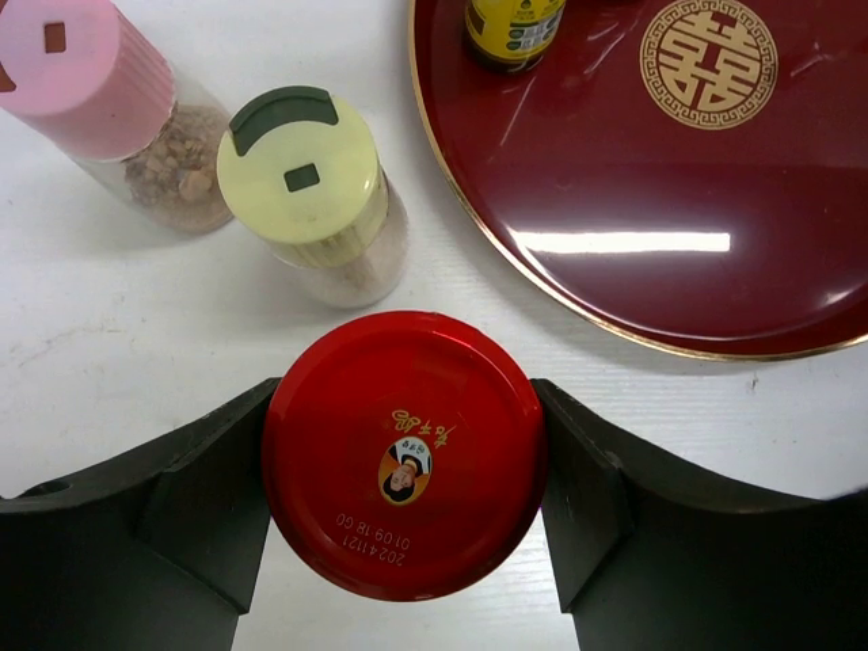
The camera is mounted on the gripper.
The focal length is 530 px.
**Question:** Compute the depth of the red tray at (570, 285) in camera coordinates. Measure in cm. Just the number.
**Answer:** 25.2

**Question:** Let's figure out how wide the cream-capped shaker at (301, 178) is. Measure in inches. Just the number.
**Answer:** 1.6

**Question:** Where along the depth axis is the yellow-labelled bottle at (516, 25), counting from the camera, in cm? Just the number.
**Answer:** 21.9

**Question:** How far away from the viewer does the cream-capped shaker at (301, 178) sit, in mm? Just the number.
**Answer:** 150

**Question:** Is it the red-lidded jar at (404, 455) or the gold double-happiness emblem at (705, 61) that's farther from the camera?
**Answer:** gold double-happiness emblem

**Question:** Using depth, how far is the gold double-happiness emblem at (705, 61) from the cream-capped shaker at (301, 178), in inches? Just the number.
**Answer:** 9.0

